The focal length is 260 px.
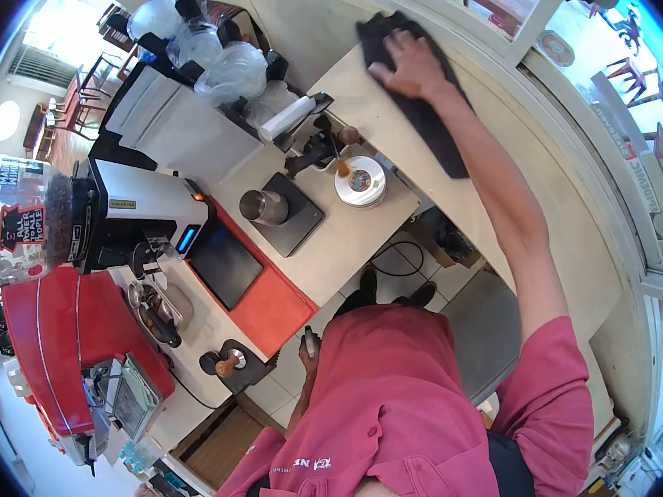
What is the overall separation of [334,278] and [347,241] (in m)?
0.084

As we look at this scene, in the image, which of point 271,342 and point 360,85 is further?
point 271,342

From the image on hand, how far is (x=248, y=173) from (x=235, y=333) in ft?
1.309

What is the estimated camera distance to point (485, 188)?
0.909ft

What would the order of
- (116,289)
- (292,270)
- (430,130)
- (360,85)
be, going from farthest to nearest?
1. (116,289)
2. (292,270)
3. (360,85)
4. (430,130)

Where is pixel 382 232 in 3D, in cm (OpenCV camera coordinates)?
(10.6, -3.3, 52.6)

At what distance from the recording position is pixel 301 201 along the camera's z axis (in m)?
0.541

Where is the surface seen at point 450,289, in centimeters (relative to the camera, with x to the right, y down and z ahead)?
(68.5, 23.7, 134.7)

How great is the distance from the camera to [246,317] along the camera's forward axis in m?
0.592

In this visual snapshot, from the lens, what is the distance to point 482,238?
374mm

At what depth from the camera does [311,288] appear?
21.93 inches

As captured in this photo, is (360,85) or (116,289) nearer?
(360,85)

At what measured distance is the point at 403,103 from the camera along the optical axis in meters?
0.359

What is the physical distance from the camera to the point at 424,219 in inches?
44.04

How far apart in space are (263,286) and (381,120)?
42.8 centimetres

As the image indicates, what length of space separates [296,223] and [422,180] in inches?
10.96

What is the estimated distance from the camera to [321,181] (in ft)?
1.758

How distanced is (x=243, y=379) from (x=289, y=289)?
0.322 metres

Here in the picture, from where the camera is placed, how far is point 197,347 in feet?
2.116

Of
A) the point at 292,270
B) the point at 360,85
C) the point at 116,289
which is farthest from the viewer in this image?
the point at 116,289

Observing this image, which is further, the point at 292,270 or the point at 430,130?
the point at 292,270

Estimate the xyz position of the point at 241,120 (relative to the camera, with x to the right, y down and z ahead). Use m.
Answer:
(-0.171, -0.242, 0.418)

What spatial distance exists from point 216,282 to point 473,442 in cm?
60.9
